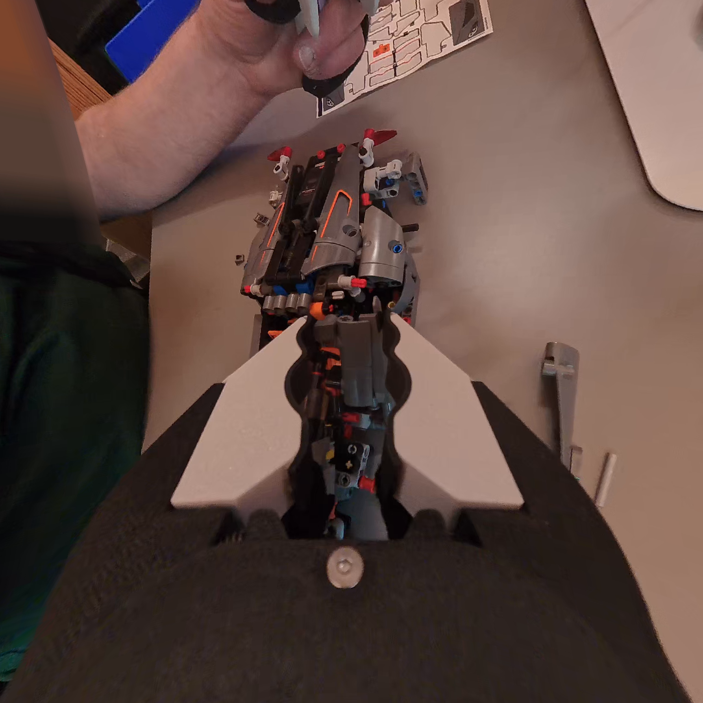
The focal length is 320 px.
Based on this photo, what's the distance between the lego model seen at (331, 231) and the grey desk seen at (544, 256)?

Somewhere around 12.3 centimeters.

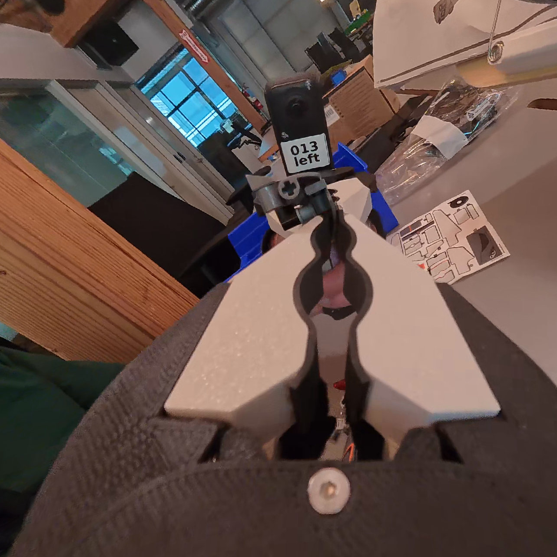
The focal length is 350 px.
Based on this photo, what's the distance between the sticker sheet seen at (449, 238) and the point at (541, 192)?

Somewhere around 10.4 centimeters.

